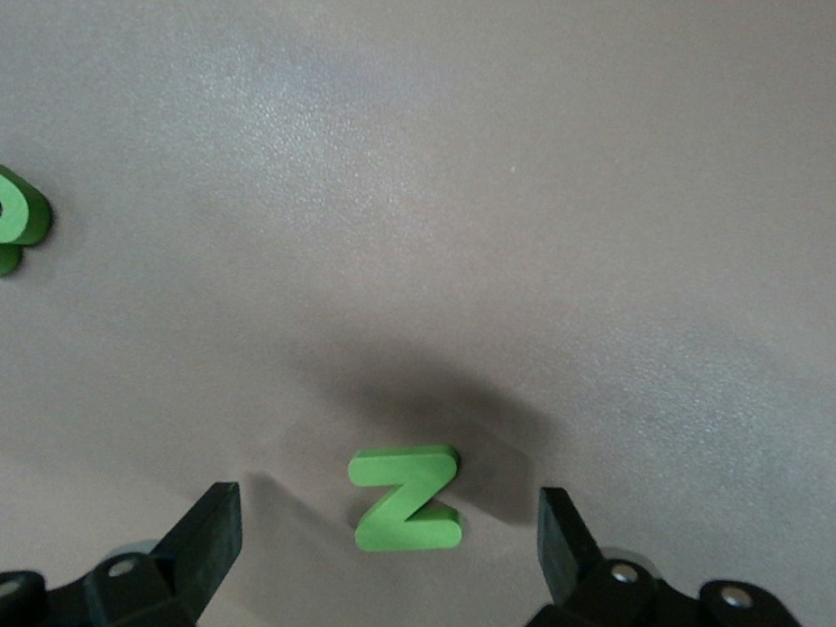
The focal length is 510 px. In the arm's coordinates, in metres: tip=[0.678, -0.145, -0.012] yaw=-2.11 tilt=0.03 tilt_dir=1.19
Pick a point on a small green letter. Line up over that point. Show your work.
Small green letter: at (399, 523)
Spot straight below the gripper: (390, 510)
Gap right in the image ≈ 0.004 m
Gap up in the image ≈ 0.003 m
Image right, in the arm's axes = (cos(yaw), sin(yaw)) = (cos(-2.11), sin(-2.11)) = (-0.513, -0.858)
Image up, in the arm's axes = (-sin(yaw), cos(yaw)) = (0.858, -0.513)
Move = gap right × image right + gap up × image up = 0.004 × (-0.513, -0.858) + 0.003 × (0.858, -0.513) = (0.001, -0.005) m
New position = tip + move = (0.678, -0.145) + (0.001, -0.005) = (0.679, -0.150) m
Length of the move = √(0.001² + (-0.005)²) = 0.005 m
Lined up before the move (within 0.02 m)? 0.005 < 0.02, so yes
